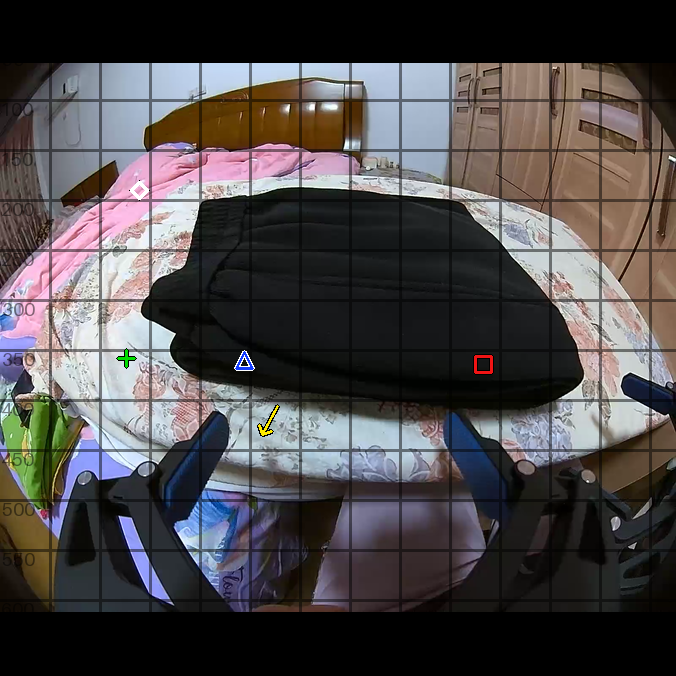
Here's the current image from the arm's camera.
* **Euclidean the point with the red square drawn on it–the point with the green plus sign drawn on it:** 28 centimetres.
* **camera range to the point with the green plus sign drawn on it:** 18 centimetres.
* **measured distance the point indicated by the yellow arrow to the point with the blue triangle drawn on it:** 5 centimetres.
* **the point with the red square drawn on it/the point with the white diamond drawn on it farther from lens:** The point with the white diamond drawn on it.
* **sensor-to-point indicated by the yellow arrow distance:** 15 centimetres.
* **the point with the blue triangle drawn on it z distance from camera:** 13 centimetres.
